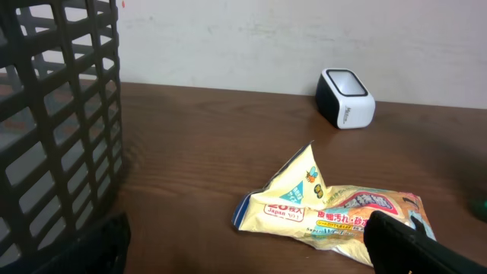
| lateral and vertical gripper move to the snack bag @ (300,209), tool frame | Right: 5.5 cm, down: 10.0 cm |
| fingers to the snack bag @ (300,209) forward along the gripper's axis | 11.9 cm |
